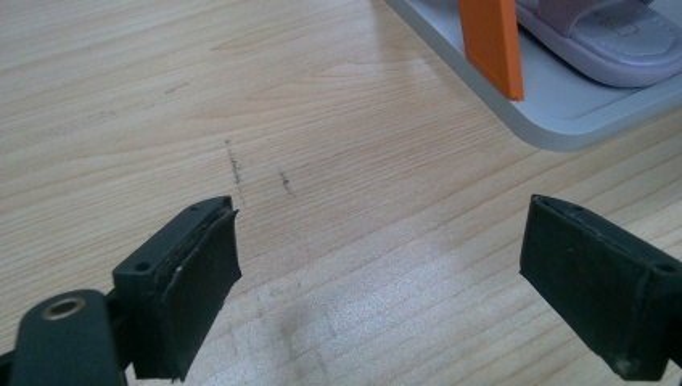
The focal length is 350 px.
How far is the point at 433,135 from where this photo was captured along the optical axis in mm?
174

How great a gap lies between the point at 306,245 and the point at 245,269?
0.027 meters

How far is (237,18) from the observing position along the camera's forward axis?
9.36 inches

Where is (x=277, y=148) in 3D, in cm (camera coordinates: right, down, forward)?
(-3.2, -2.3, 17.7)

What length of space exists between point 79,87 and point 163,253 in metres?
0.206

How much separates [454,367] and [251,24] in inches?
9.03

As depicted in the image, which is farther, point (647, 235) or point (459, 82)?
point (459, 82)

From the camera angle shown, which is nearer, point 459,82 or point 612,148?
point 612,148

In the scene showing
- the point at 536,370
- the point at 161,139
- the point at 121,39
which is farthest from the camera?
the point at 121,39

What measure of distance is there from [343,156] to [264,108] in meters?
0.056

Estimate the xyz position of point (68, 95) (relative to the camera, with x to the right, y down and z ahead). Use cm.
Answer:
(-16.4, -5.9, 20.7)

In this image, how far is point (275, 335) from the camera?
5.17 inches

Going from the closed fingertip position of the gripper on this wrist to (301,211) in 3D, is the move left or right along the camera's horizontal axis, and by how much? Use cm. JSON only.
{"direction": "left", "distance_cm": 2.7}

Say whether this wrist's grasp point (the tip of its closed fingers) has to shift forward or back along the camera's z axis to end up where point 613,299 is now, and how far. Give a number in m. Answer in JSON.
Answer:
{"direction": "back", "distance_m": 0.046}

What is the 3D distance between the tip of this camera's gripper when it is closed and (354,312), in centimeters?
4.4

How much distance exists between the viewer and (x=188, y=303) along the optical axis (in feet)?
0.227

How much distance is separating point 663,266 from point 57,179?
0.761 feet

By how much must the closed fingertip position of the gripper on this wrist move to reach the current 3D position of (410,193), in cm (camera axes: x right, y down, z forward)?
(2.2, -0.7, 4.5)

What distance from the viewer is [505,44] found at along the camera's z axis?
155mm

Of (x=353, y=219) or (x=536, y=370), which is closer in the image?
(x=536, y=370)

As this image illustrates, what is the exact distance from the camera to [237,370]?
126 mm

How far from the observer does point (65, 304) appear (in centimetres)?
5.9

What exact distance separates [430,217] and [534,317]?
0.177ft

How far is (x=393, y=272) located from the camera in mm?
141

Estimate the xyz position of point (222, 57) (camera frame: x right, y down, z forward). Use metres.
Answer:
(-0.074, -0.085, 0.217)

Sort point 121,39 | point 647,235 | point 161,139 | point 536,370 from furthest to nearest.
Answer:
point 121,39
point 161,139
point 647,235
point 536,370

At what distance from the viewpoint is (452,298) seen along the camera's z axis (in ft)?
0.440
